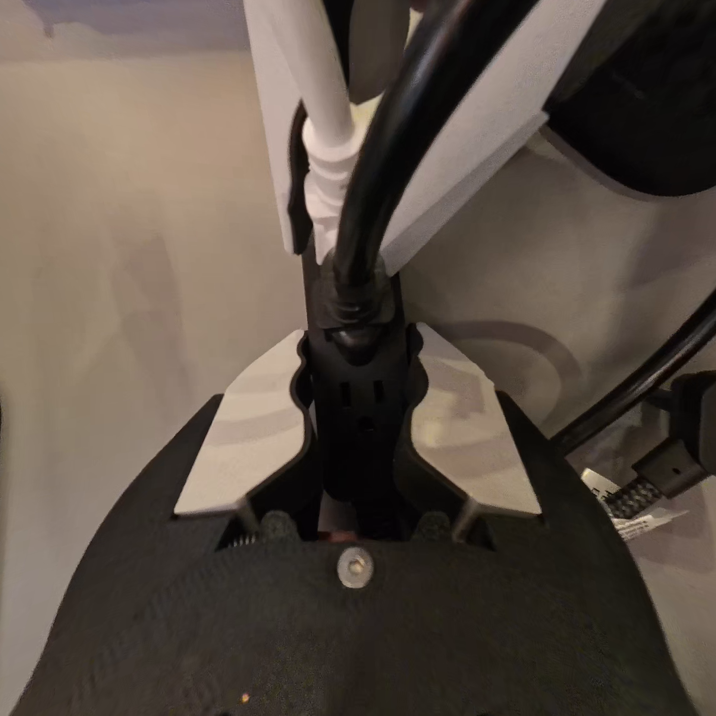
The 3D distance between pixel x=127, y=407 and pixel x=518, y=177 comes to 8.8 in.
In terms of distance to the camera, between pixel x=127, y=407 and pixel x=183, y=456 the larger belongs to pixel x=127, y=407.
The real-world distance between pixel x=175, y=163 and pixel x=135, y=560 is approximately 7.4 in.
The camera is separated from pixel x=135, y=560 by 2.1 in.
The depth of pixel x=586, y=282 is 5.6 in.
